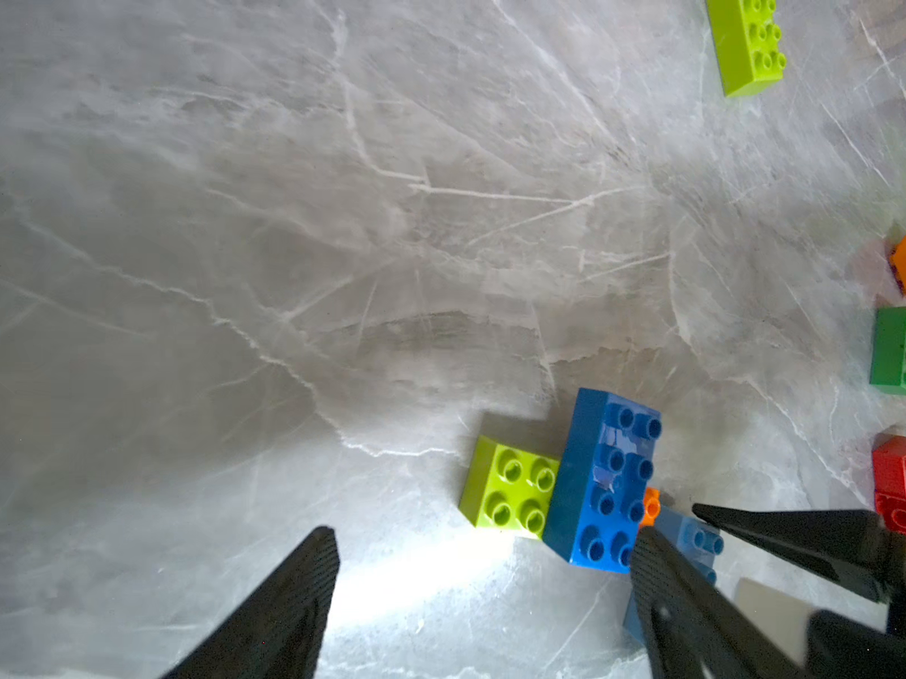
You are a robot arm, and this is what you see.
To center on the lime square, the arm must translate right.
Depth-wise, along the approach, the lime square lies in front of the fingers by 51 mm.
